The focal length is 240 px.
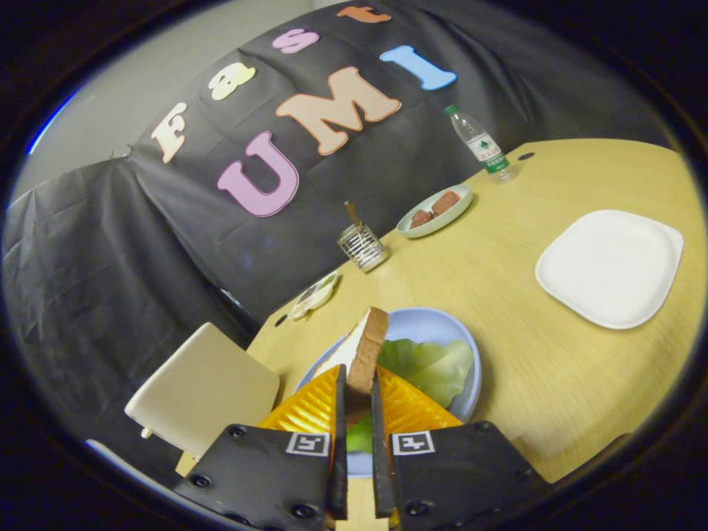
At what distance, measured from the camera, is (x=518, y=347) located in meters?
0.155

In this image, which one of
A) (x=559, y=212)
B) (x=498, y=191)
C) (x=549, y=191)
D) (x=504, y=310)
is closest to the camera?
(x=504, y=310)

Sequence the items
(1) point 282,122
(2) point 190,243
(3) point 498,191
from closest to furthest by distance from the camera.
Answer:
(3) point 498,191, (1) point 282,122, (2) point 190,243

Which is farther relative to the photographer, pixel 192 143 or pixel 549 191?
pixel 192 143

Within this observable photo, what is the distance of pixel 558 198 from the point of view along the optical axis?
26.6cm

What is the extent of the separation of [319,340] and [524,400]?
0.339 metres

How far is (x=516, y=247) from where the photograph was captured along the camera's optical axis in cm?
26.3

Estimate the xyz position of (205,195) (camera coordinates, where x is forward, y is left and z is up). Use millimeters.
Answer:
(856, 637, 348)

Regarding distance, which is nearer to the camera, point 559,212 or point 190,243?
point 559,212

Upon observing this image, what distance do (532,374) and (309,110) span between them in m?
0.985

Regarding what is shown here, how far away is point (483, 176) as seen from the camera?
61.5 centimetres

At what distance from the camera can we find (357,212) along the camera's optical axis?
83.4 cm

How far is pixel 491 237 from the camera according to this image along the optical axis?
324 mm

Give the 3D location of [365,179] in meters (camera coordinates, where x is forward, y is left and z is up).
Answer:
(0.788, -0.037, 0.341)

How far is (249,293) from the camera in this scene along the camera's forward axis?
0.969 metres

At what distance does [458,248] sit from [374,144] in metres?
0.587

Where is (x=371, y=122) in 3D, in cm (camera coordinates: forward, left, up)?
(70.3, -5.5, 57.2)

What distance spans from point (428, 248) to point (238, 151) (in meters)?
0.843

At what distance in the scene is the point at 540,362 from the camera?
12.8cm

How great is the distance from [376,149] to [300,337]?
2.325ft

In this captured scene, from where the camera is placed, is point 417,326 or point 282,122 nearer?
point 417,326

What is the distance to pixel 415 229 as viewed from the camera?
0.504m

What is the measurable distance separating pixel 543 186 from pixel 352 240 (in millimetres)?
439
